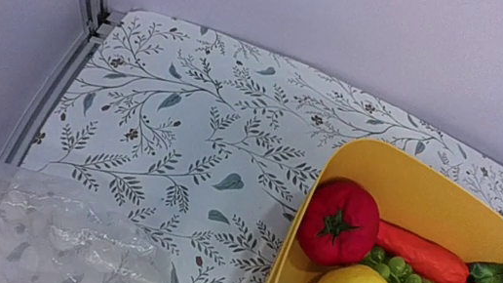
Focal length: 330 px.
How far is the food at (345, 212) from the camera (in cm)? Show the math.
True size ≈ 7.7 cm
Endpoints: (325, 264), (357, 184)
Apparent size = √((357 − 325)² + (264 − 184)²) = 86 px
Distance = focal length × true size ÷ apparent size = 330 × 7.7 ÷ 86 = 29.5 cm
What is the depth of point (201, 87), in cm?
38.6
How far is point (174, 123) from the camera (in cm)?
35.6
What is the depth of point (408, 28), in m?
0.362
